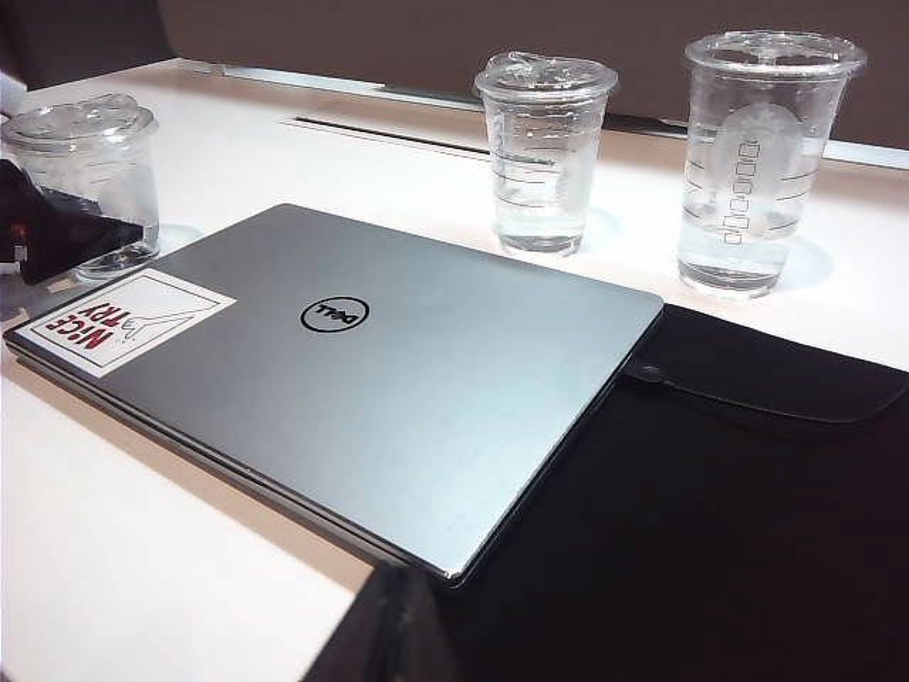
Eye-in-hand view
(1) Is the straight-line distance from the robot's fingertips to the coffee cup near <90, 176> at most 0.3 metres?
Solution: nope
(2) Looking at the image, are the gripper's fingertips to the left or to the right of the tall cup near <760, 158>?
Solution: left
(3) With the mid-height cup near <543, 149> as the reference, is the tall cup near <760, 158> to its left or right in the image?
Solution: right
